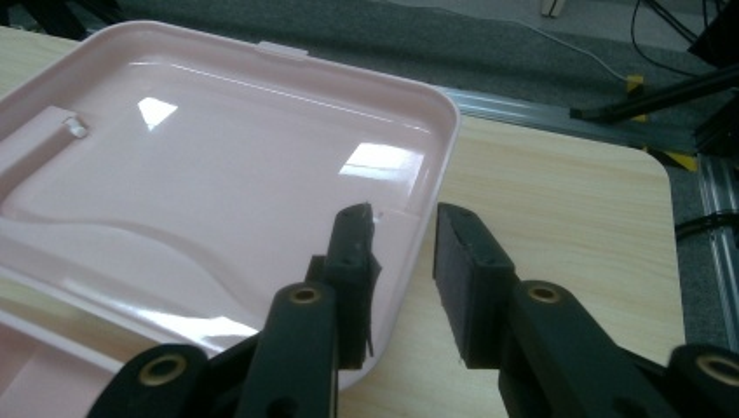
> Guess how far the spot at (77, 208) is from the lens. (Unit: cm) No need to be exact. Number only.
18
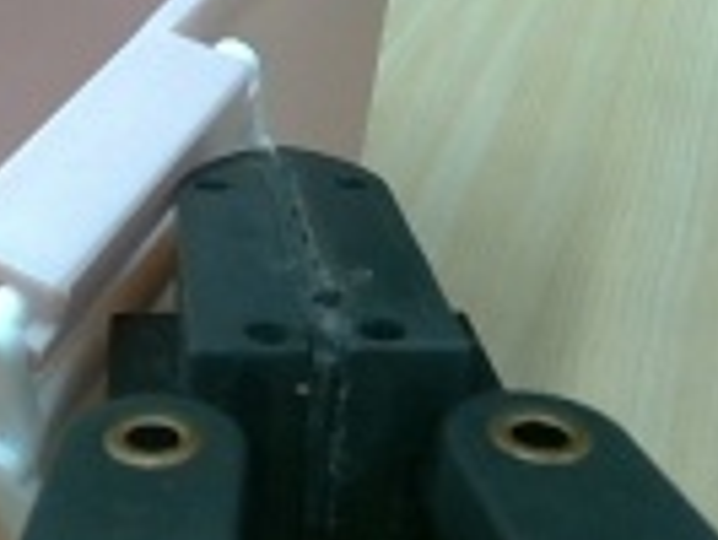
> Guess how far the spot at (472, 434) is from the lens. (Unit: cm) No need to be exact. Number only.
7
